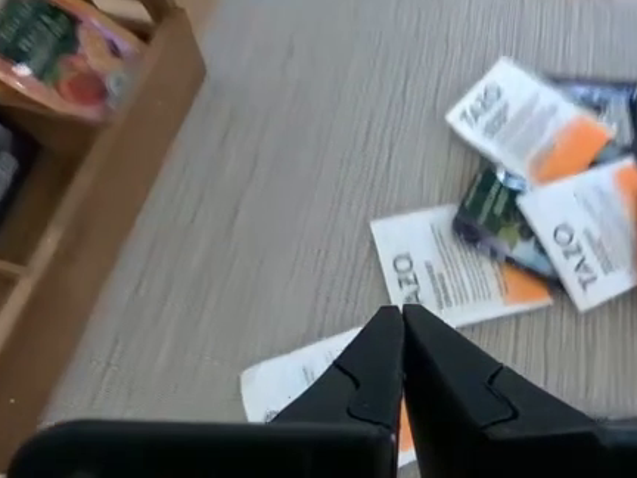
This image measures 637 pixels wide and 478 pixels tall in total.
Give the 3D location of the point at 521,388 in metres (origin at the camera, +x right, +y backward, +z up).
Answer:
(0.028, -0.065, -0.021)

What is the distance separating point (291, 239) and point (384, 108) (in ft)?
0.337

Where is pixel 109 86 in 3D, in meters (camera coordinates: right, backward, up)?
(-0.110, -0.257, 0.080)

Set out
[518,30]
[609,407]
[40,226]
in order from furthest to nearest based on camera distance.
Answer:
[518,30], [40,226], [609,407]

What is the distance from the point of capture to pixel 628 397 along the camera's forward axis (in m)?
0.223

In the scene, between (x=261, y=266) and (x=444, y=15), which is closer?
(x=261, y=266)

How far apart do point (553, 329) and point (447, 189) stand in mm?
94

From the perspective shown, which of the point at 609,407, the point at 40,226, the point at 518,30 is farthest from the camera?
the point at 518,30

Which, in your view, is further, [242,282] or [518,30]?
[518,30]

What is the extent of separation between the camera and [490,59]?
0.306 m

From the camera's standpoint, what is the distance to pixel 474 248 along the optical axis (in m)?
0.251

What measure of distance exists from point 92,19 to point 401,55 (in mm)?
181

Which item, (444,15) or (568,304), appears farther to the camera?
(444,15)

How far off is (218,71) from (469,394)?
0.937 feet

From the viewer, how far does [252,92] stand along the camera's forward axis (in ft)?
0.981

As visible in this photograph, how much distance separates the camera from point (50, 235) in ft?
0.688

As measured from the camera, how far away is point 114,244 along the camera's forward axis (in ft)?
0.823

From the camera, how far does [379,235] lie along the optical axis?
0.257 meters

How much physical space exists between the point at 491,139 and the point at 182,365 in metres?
0.210

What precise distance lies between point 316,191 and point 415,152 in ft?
0.207

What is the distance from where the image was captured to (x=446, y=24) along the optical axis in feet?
1.044

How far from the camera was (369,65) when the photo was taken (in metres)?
0.305

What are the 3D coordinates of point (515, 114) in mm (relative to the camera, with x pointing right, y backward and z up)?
(120, -285, 76)
